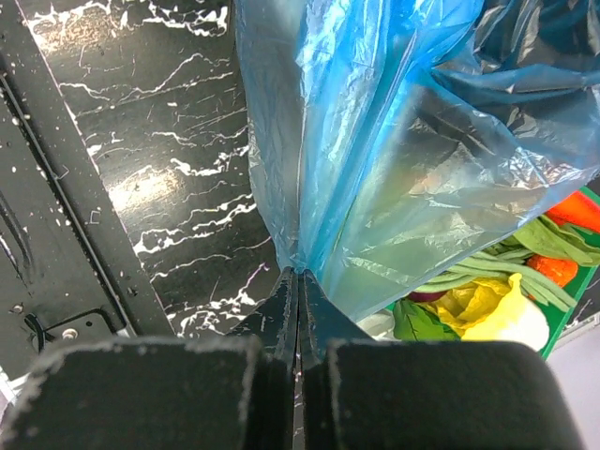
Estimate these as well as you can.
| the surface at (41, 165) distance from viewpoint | 0.34 metres |
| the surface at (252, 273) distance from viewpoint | 0.42 metres |
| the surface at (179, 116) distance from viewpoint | 0.37 metres |
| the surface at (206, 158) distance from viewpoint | 0.38 metres |
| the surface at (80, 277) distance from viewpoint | 0.37 metres |
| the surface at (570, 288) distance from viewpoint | 0.50 metres |
